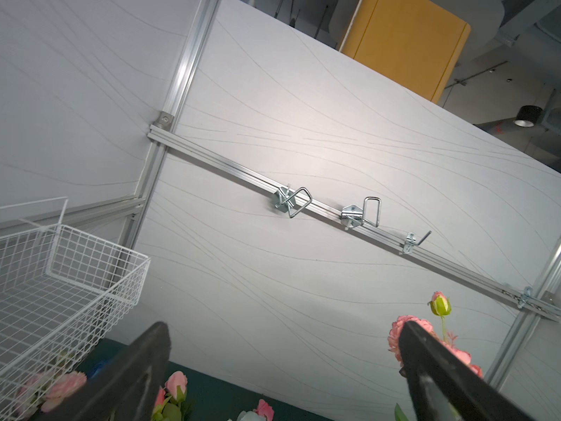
Does the camera see pixel (211, 361) at a greater distance than pixel (190, 406)? -> Yes.
Depth of pixel (275, 394) from the viewer in inches? Tell me briefly. -> Looks like 29.5 inches.
Pixel (510, 247) is how far from the camera in inches? Answer in a sentence. -> Its depth is about 27.5 inches.
Work out how far pixel (384, 253) is from the camera's viewpoint. Answer in inches. Answer in a sentence. -> I'd say 27.2 inches.
What's the depth of pixel (389, 120) in this frame in inches? Answer in a sentence. -> I'd estimate 24.6 inches.
depth of pixel (411, 118)
Answer in inches. Answer in a sentence. -> It's 24.7 inches away.
How far is pixel (411, 118) from pixel (211, 361) in inches? Answer in a sentence. -> I'd say 34.4 inches.
